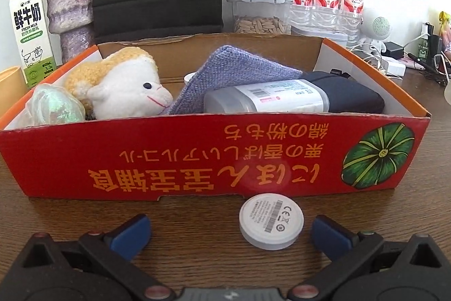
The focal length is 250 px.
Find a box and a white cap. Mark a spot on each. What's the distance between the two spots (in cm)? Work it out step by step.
Box: pixel (293, 154), depth ≈ 14.8 cm
White cap: pixel (270, 218), depth ≈ 15.2 cm
Difference across the image ≈ 4.1 cm
Depth difference = 15.2 − 14.8 = 0.4 cm
Distance = √(difference across the image² + depth difference²) = √(4.1² + 0.4²) = 4.1 cm
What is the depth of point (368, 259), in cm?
7.4
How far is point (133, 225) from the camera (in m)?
0.12
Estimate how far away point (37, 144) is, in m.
0.13
